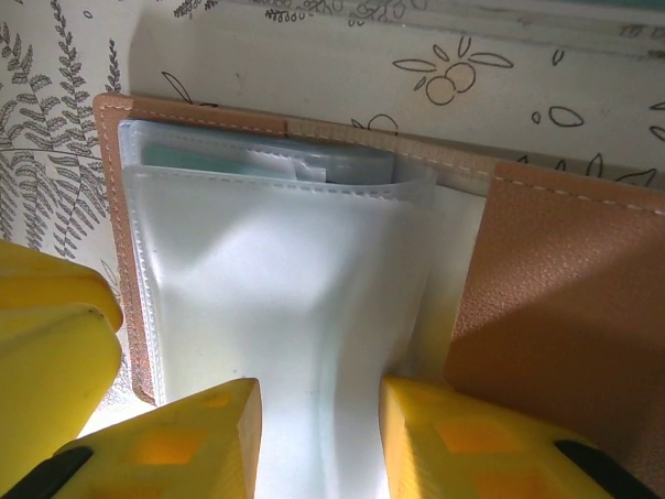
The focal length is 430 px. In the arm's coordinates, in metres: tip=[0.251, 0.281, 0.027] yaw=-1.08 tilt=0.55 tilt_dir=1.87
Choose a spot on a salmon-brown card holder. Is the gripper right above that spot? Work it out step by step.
Salmon-brown card holder: pixel (555, 301)
Where the gripper would land: (328, 389)
Offset right in the picture: about 0.040 m
Offset up in the picture: about 0.033 m
Picture right, in the arm's axes = (cos(yaw), sin(yaw)) = (cos(-1.08), sin(-1.08)) = (0.471, -0.882)
Picture up, in the arm's axes = (-sin(yaw), cos(yaw)) = (0.882, 0.471)
Move = offset right * picture right + offset up * picture up = 0.040 * (0.471, -0.882) + 0.033 * (0.882, 0.471) = (0.048, -0.020) m
New position = tip + move = (0.251, 0.281) + (0.048, -0.020) = (0.299, 0.261) m
Length of the move = sqrt(0.048^2 + (-0.020)^2) = 0.052 m
Lined up (within 0.02 m)? 0.052 >= 0.02, so no
